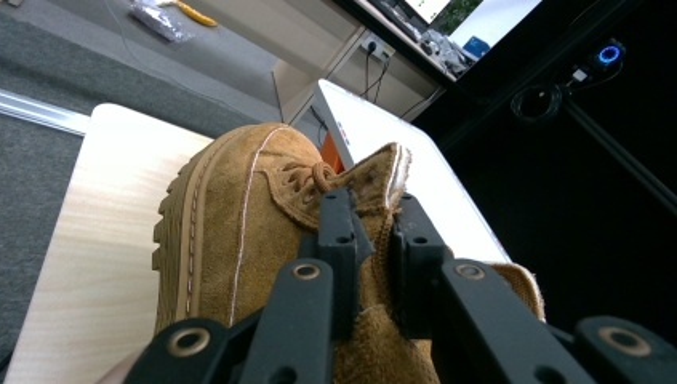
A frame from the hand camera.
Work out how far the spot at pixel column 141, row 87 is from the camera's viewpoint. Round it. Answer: The depth is 135cm.
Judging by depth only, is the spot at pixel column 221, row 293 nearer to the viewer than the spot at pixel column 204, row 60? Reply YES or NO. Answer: YES
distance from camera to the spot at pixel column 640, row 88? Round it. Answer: Approximately 112cm.
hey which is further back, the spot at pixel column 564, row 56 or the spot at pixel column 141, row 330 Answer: Probably the spot at pixel column 564, row 56.
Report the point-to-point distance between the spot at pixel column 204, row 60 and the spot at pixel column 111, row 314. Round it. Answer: Estimated: 174cm.
